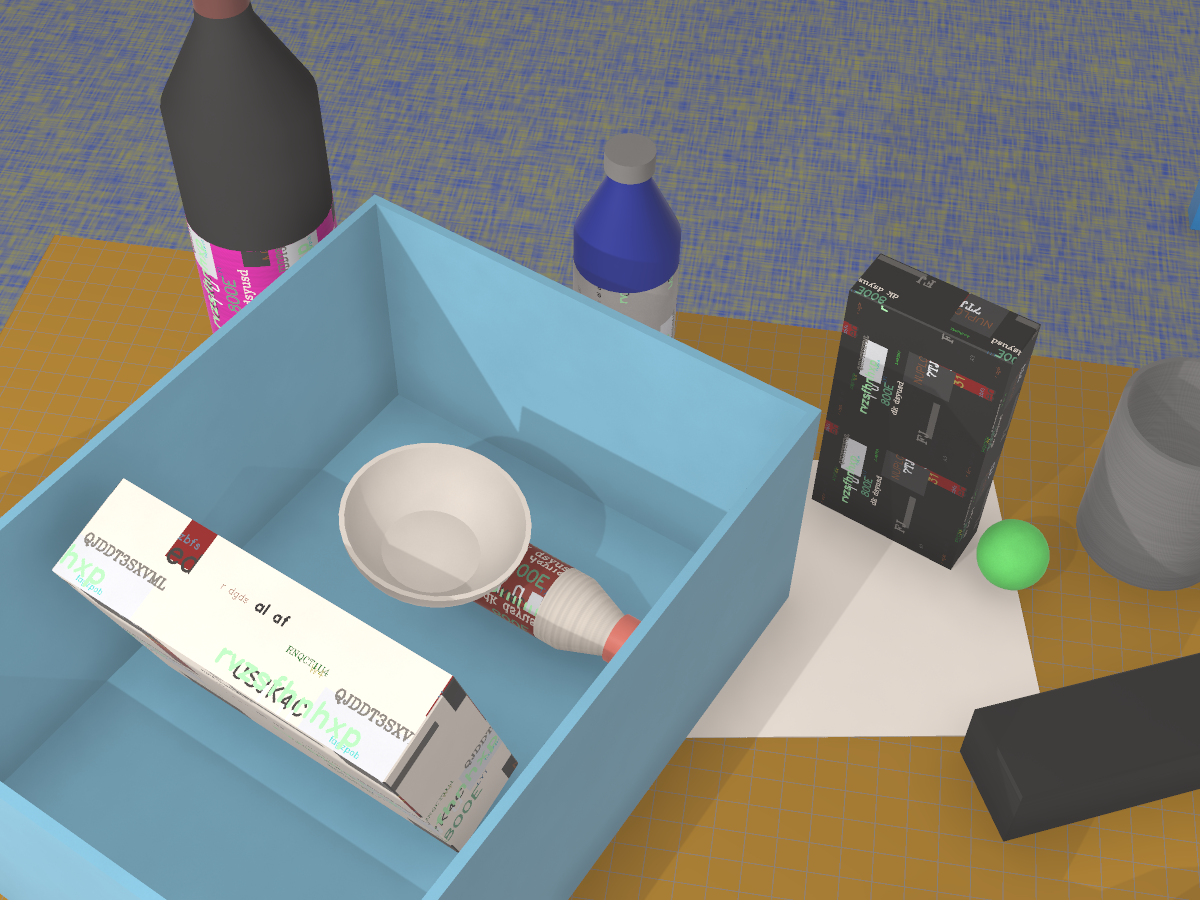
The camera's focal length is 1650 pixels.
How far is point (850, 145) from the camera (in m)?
2.479
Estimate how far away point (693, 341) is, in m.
1.135
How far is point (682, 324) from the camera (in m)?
1.145
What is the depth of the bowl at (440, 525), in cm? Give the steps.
Real size ≈ 10.7 cm
Opposite edges: (339, 525), (530, 525)
Size in pixels = 530 − 339 = 191 px
Distance from the camera = focal length × real size / size in pixels = 1650 × 10.7 / 191 = 92.4 cm
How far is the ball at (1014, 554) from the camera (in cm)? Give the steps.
Real size ≈ 4.2 cm
Opposite edges: (976, 554), (1048, 554)
Size in pixels = 1048 − 976 = 72 px
Distance from the camera = focal length × real size / size in pixels = 1650 × 4.2 / 72 = 96.2 cm
